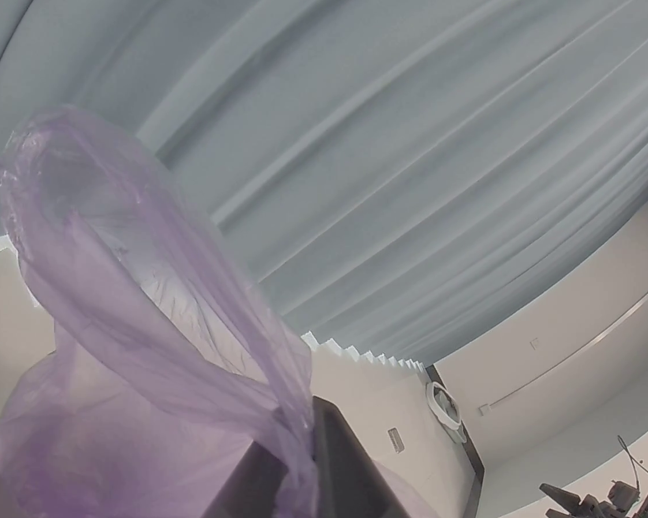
What distance separates the spot at pixel 504,412 from the camera? Answer in centimeters. Digits only.
222.3
What distance is the spot at pixel 511,253 from the camera at? Answer in centimeters. Digits only.
127.7
What's the length of the vector from the spot at pixel 443,498 to the spot at pixel 319,14? Answer in centimeters. Digits only.
207.0
Kindly provide the distance between the spot at pixel 231,167 and the spot at pixel 504,412. Answer in centimeters. Digits only.
287.4
